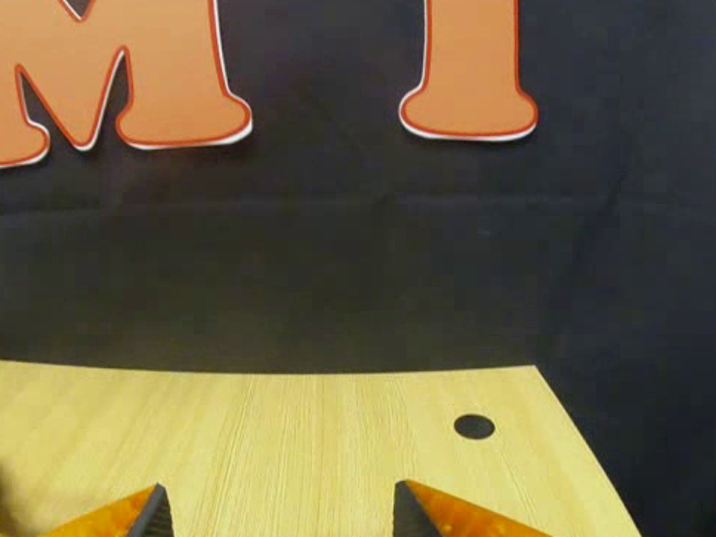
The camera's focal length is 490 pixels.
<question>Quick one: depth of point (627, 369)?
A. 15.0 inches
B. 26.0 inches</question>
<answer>B</answer>
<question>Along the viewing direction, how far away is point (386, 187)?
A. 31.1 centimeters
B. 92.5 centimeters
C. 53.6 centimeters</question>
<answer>C</answer>
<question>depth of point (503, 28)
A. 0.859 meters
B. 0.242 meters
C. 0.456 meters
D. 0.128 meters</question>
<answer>C</answer>
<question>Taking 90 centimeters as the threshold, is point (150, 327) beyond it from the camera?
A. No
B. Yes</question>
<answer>A</answer>
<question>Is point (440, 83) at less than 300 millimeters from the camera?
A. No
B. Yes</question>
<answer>A</answer>
